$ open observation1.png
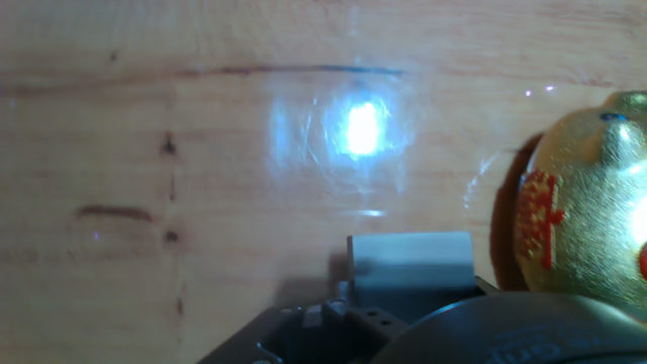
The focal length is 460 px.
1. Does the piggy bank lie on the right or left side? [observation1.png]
right
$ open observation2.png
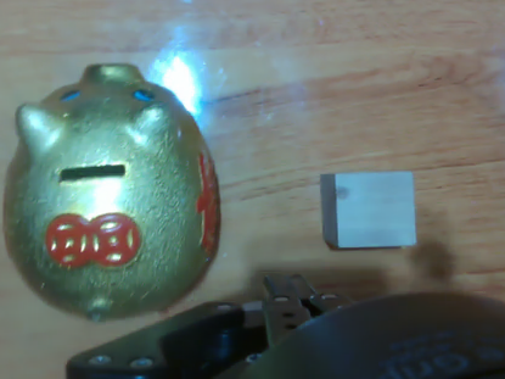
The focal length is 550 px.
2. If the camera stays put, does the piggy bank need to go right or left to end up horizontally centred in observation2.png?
right
